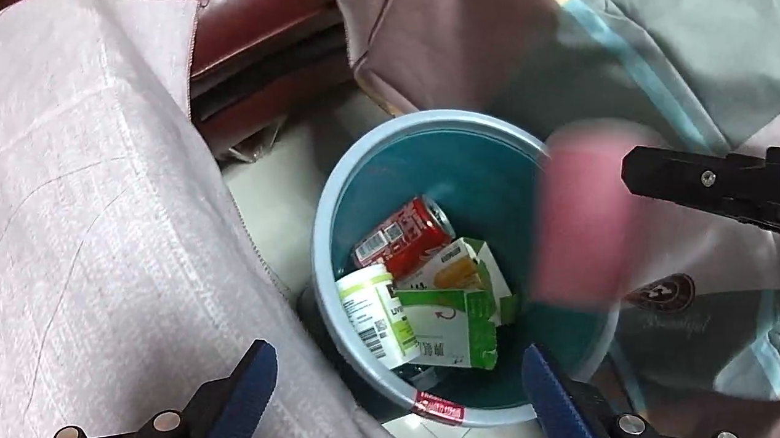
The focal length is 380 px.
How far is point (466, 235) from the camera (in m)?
0.412
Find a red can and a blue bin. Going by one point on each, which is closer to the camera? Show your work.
Red can: at (408, 236), depth ≈ 35.2 cm
Blue bin: at (329, 243), depth ≈ 22.2 cm
Comparison: 22.2 < 35.2
Closer: blue bin
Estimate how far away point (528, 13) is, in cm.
23.1
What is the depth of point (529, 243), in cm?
36.7
